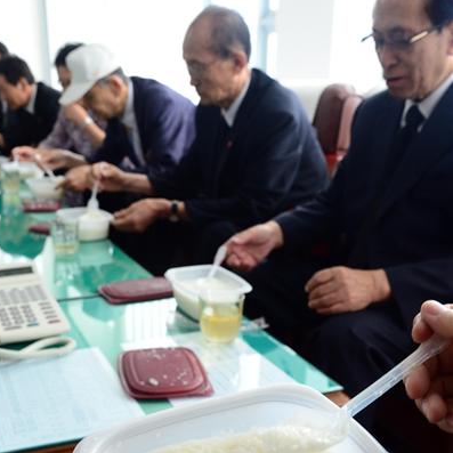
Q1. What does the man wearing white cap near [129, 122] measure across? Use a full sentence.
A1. The width of the man wearing white cap near [129, 122] is 0.47 meters.

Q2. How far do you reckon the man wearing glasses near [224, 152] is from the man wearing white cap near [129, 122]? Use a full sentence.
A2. The 3D distance between the man wearing glasses near [224, 152] and the man wearing white cap near [129, 122] comes to 0.62 meters.

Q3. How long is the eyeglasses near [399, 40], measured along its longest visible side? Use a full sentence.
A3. The true length of the eyeglasses near [399, 40], not its pixel size, is 0.17 meters.

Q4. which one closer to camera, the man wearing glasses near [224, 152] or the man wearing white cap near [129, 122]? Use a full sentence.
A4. Between the man wearing glasses near [224, 152] and the man wearing white cap near [129, 122], the lens is nearest to the man wearing glasses.

